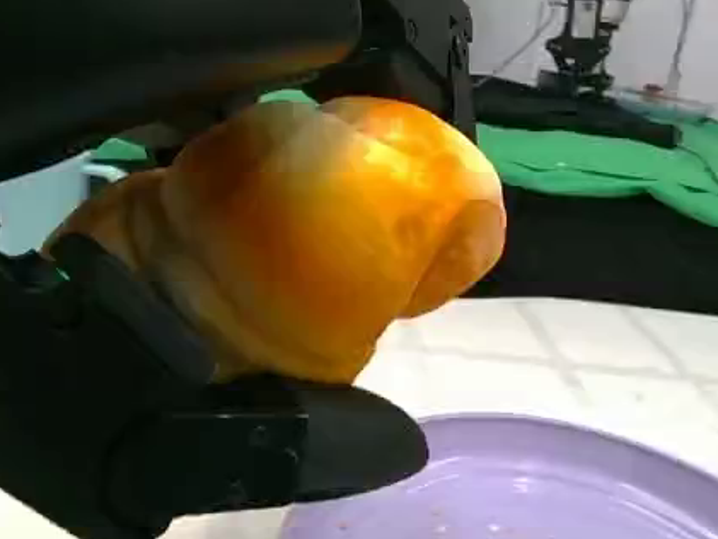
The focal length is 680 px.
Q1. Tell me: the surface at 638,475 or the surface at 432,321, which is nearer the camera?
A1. The surface at 638,475.

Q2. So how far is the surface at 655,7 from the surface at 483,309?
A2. 108.8 centimetres.

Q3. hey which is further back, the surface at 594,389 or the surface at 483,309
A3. The surface at 483,309.

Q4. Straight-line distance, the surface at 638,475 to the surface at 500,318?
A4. 19.2 centimetres.

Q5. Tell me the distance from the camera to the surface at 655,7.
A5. 127.5 centimetres.

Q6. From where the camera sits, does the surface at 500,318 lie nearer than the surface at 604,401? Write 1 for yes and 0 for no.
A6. 0

